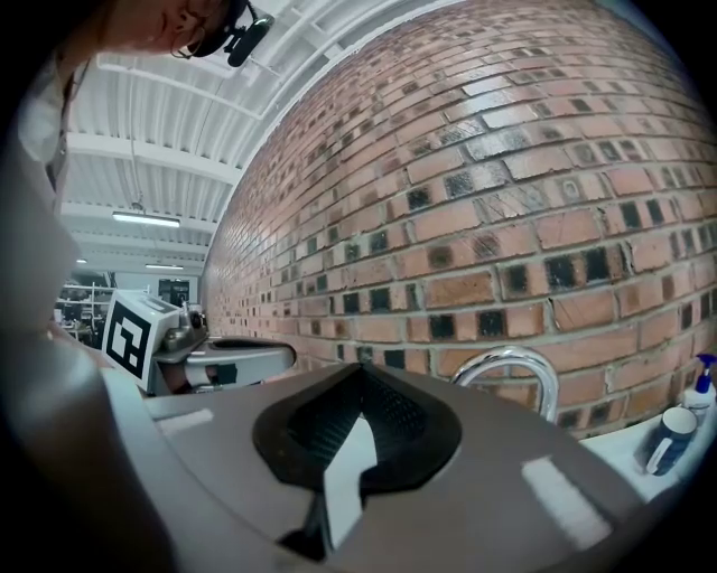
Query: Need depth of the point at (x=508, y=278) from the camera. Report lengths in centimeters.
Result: 20.5
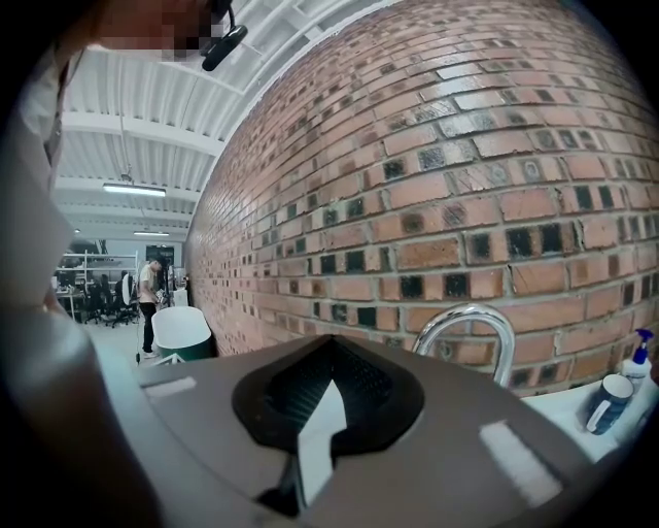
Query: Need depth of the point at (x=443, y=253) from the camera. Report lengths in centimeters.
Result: 23.6
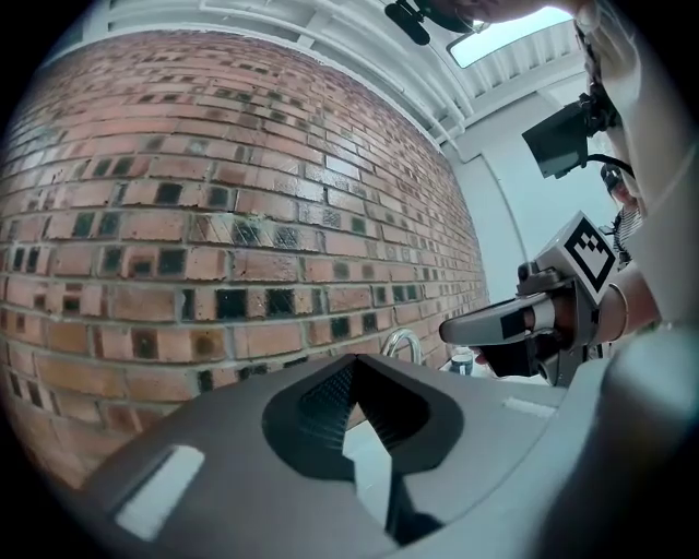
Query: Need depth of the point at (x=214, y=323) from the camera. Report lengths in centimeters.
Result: 20.0
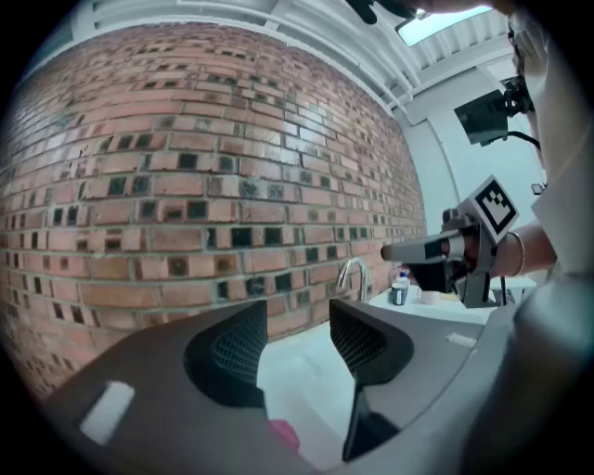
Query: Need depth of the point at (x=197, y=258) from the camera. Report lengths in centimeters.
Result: 26.0
